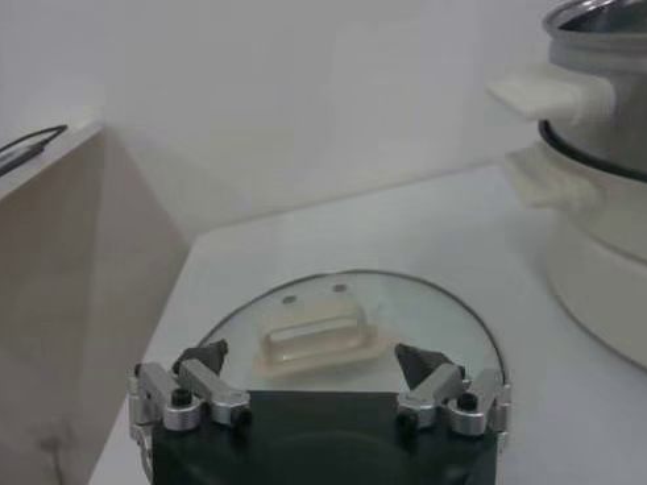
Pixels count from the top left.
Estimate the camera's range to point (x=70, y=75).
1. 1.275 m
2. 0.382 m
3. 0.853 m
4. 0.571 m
4
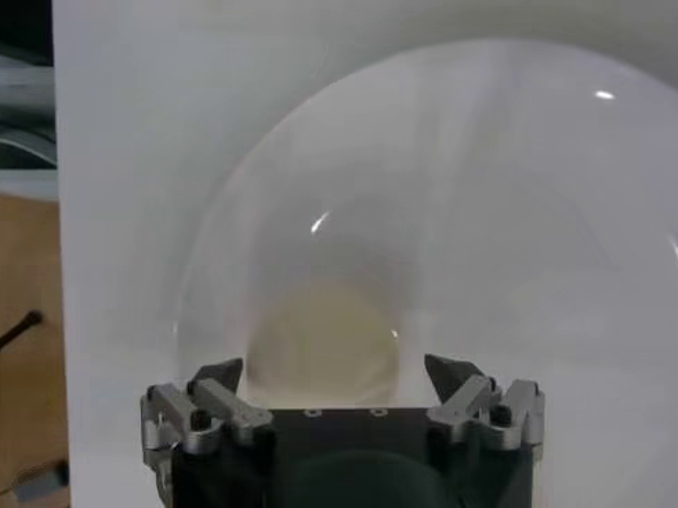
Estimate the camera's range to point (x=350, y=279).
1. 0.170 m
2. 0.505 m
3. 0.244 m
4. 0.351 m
3
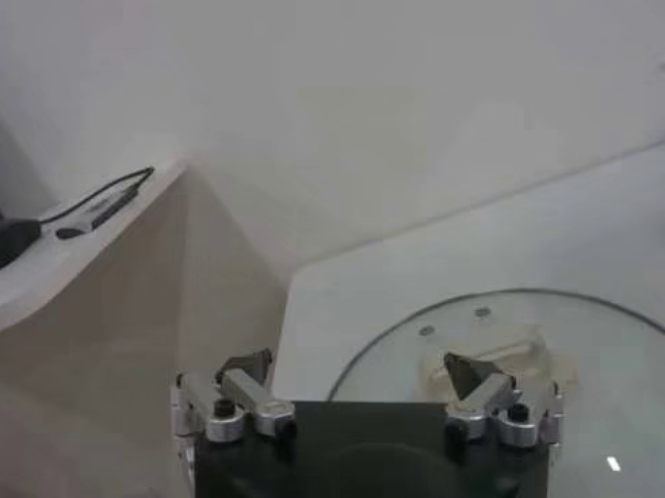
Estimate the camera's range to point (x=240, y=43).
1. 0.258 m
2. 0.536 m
2
